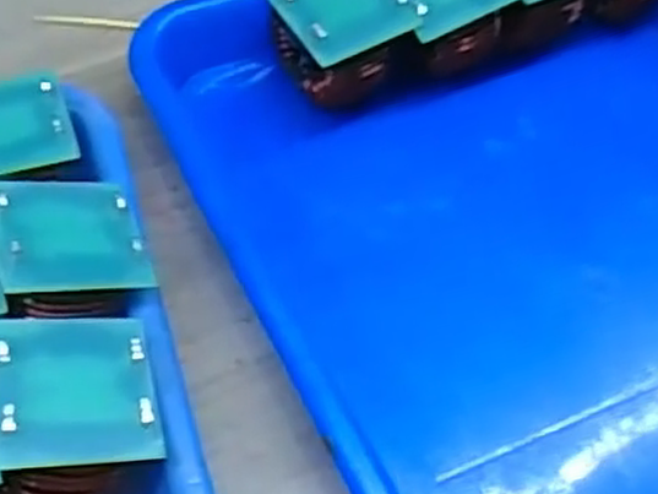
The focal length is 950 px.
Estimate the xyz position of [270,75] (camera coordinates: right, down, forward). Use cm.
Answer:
(-2.4, -6.8, 38.0)

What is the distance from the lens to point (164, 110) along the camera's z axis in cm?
34.6

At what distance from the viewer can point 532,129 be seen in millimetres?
397

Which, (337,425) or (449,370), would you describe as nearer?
(337,425)

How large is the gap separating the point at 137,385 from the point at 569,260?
18.1cm

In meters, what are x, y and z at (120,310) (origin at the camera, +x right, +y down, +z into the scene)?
(-0.066, 0.020, 0.298)

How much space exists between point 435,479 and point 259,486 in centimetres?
5.6

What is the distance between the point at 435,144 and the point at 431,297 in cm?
7.1

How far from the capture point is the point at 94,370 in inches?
10.38

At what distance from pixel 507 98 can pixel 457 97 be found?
0.022 m

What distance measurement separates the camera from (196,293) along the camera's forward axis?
0.338 m

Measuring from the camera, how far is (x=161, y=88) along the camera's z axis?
13.92 inches

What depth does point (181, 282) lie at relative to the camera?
341mm

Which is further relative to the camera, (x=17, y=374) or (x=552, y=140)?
(x=552, y=140)

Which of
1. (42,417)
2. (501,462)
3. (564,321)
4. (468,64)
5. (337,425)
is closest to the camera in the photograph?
(42,417)

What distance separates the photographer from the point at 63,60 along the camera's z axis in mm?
399

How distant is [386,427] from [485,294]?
71 mm

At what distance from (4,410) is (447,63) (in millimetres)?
231

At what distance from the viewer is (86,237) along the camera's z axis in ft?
0.949

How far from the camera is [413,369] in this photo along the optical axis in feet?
1.077

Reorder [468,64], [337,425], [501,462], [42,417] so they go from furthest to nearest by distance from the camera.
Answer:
[468,64] → [501,462] → [337,425] → [42,417]

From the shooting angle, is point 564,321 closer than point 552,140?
Yes

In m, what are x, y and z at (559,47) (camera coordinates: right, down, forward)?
(0.098, -0.085, 0.413)
